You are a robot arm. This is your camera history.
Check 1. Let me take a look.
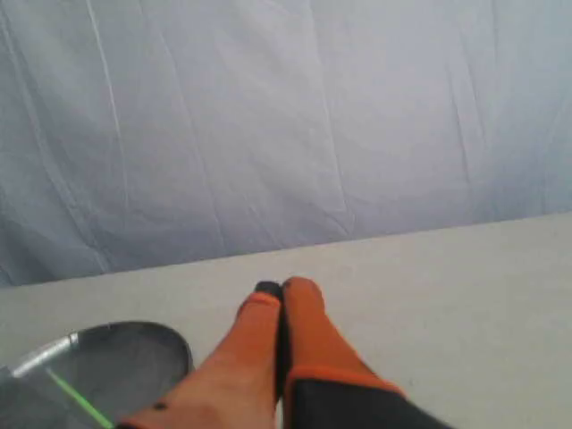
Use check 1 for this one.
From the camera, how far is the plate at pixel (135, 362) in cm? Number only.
51.7

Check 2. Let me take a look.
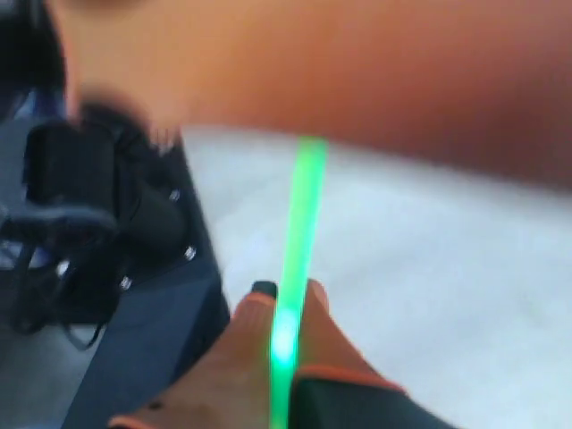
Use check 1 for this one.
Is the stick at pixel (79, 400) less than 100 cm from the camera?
Yes

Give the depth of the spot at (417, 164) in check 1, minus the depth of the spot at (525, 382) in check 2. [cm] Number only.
47.8

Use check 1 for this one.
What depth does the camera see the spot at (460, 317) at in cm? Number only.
48.4

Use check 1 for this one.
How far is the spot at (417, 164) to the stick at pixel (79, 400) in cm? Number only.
62.6

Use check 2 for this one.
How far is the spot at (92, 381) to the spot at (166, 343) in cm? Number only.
9.1

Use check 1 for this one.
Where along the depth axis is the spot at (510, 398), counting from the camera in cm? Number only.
37.2

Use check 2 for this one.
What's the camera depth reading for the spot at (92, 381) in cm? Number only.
44.3

